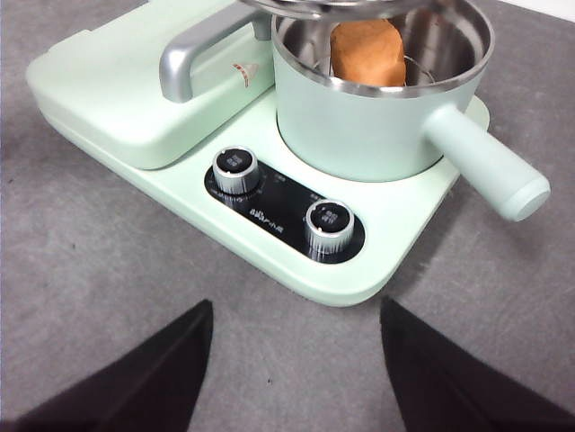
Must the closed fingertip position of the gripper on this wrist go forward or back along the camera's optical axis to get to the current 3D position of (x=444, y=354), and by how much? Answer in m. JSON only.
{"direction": "back", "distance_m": 0.036}

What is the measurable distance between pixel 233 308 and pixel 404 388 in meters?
0.225

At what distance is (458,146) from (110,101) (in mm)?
259

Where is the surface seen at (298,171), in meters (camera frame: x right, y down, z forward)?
(0.003, -0.035, 0.322)

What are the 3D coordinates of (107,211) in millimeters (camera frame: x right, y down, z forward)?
(-169, -3, 366)

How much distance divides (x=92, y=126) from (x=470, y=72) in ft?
0.898

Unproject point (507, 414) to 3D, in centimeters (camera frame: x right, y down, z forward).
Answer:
(3.5, 3.3, 6.7)

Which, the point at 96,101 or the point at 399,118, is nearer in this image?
the point at 399,118

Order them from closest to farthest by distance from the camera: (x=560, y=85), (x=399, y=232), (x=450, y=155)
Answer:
(x=450, y=155) → (x=399, y=232) → (x=560, y=85)

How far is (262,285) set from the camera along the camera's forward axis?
0.323m

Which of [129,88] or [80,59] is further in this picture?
[80,59]

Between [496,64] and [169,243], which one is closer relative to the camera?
[169,243]

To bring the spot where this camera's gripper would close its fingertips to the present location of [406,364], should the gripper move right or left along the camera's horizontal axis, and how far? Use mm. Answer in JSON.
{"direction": "right", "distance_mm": 26}

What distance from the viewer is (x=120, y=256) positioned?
33.8cm

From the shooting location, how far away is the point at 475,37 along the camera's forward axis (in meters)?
0.301

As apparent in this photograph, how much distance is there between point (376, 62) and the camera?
0.914 ft

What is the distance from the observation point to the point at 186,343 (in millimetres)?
98

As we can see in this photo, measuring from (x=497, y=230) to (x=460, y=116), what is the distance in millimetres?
137

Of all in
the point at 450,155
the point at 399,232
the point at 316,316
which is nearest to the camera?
the point at 450,155

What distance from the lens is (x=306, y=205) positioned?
300 millimetres

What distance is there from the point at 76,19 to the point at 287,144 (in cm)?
43.2

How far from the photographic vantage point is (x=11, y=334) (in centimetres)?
29.8

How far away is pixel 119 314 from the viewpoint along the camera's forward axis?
0.308m

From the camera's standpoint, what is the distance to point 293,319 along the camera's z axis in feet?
1.006

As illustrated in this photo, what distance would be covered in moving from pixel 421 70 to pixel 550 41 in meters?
0.312

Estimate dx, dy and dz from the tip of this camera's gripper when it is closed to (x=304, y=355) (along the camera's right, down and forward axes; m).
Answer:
(0.006, 0.071, 0.167)

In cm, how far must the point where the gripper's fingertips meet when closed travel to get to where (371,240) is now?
16.9
